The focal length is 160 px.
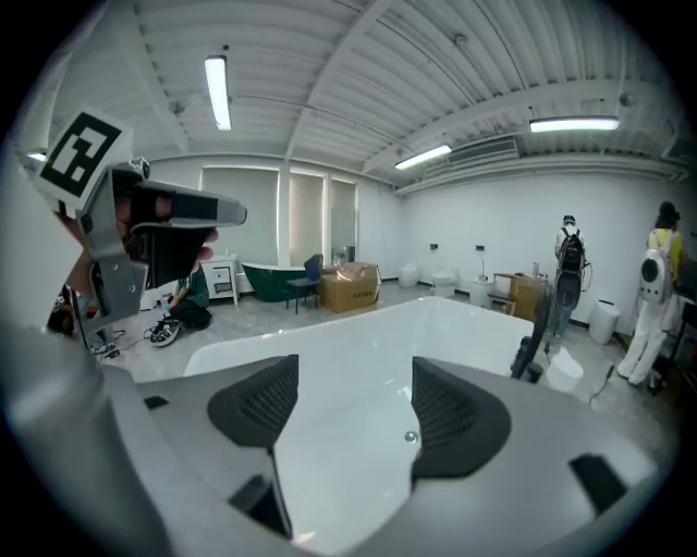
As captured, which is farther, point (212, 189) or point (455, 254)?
point (455, 254)

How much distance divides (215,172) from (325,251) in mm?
2956

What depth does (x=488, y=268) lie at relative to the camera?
9.278ft

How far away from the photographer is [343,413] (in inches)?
26.92

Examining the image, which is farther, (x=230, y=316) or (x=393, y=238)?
(x=393, y=238)

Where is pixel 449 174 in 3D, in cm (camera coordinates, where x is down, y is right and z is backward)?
(-218.4, 205.8, -281.9)

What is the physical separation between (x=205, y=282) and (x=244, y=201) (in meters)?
2.01

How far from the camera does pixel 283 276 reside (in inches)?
106.62

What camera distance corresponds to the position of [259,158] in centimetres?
266.9

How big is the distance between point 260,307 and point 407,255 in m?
4.10

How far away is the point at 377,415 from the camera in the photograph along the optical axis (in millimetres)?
688

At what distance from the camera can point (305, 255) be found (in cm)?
366.7

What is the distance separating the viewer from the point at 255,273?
2.51 meters

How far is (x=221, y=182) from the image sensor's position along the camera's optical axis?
97.35 inches

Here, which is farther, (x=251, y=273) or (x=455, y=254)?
(x=455, y=254)

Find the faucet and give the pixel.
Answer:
(530, 346)

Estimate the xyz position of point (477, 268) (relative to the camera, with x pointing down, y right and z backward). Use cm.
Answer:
(-21.3, 272.9, -304.2)

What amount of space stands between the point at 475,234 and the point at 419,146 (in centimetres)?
214.3
